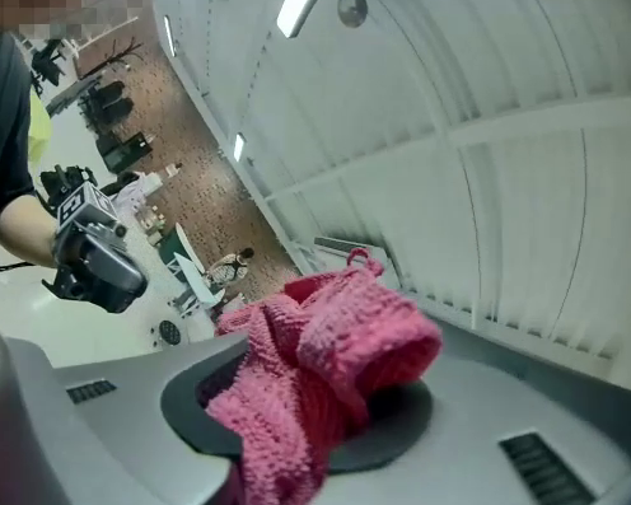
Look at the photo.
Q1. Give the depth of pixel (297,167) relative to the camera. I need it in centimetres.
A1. 265.4 centimetres

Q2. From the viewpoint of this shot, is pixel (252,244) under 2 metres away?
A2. no

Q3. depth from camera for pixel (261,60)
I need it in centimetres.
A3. 156.4 centimetres

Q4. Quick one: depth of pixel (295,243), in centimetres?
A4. 482.0 centimetres

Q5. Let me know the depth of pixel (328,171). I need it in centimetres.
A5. 216.4 centimetres

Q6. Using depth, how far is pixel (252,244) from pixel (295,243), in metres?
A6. 1.085 metres

